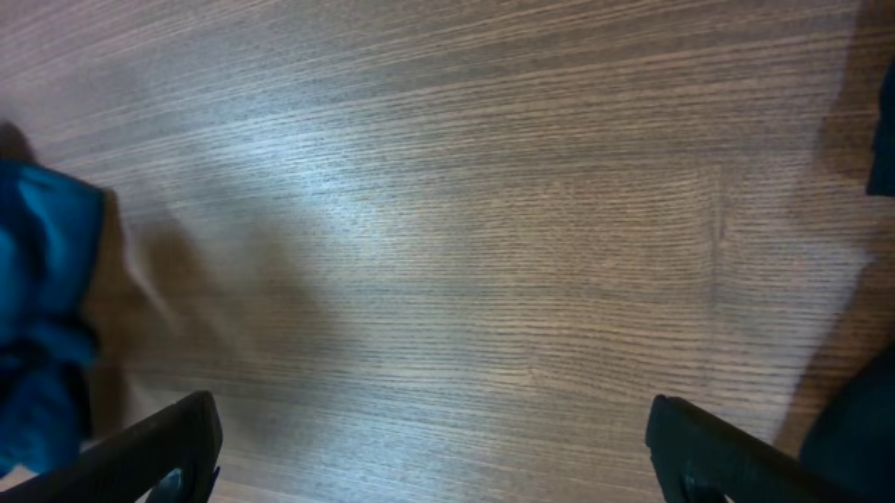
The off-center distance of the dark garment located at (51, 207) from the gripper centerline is 256 millimeters left.
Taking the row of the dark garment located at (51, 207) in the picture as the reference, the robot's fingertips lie below it.
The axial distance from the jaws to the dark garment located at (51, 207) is 203 millimeters.
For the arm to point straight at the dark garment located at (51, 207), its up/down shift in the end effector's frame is 24 millimeters down.
